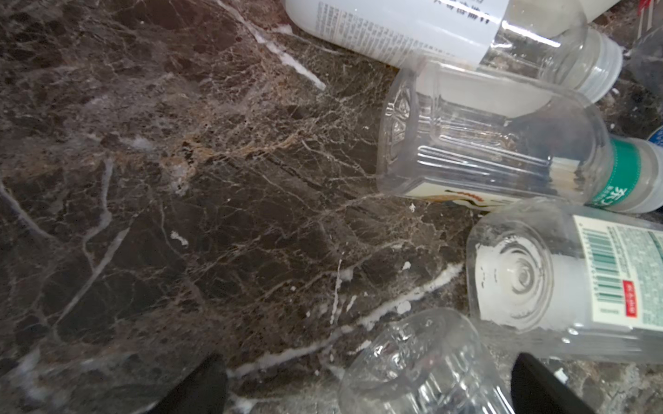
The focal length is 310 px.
[request] the point at (x=373, y=96) further from lens than the point at (x=295, y=359)
[A] No
[B] Yes
[reply] B
[request] Estimate the distance between the camera and the blue-labelled bottle @ (x=427, y=405).
[A] 6.4 inches
[B] 9.6 inches
[reply] A
[request] Estimate depth: the point at (x=255, y=145).
[A] 6.9 inches
[B] 23.2 inches
[C] 15.5 inches
[D] 10.4 inches
[reply] A
[request] is the camera less than 3 inches away from the point at (x=192, y=2)
[A] Yes
[B] No
[reply] B
[request] Please report the distance between the lens and the point at (x=349, y=350).
[A] 3.0 inches
[B] 6.4 inches
[reply] B
[request] Quick one: depth of the point at (x=382, y=214)?
[A] 13.6 inches
[B] 7.0 inches
[reply] B
